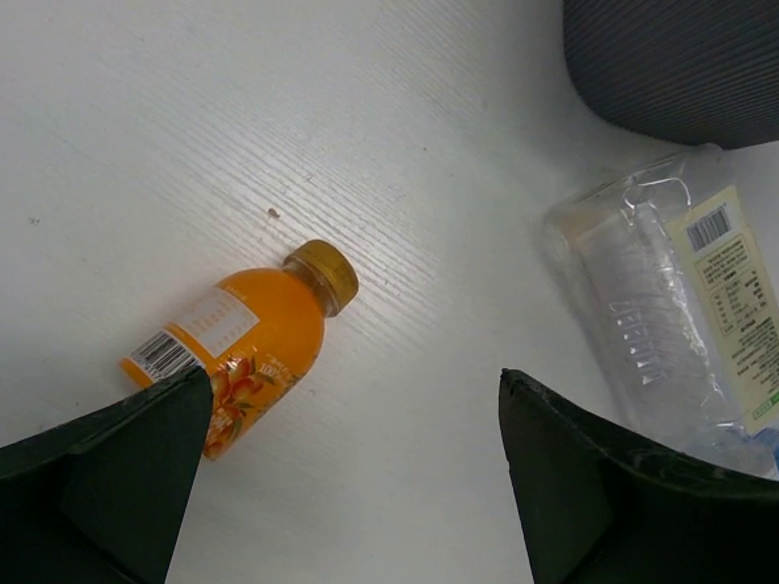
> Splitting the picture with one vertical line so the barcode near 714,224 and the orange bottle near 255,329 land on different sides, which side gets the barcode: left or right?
right
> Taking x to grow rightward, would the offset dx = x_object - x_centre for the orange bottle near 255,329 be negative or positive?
negative
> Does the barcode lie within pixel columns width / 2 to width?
yes
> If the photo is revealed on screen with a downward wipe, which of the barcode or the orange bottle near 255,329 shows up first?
the barcode
